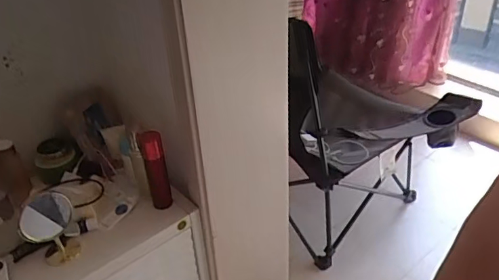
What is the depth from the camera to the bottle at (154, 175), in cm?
101.3
